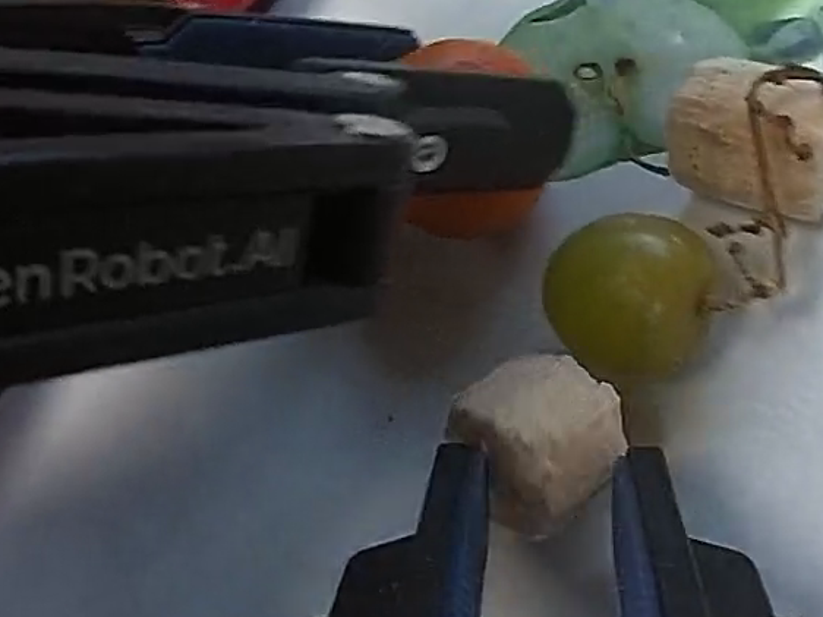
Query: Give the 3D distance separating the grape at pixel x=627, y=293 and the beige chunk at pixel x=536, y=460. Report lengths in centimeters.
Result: 3.0 cm
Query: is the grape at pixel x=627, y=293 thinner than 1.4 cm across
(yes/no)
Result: No.
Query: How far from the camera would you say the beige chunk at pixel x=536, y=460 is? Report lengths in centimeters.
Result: That's 11.8 cm.
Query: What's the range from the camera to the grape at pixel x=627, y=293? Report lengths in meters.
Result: Roughly 0.134 m from the viewpoint.
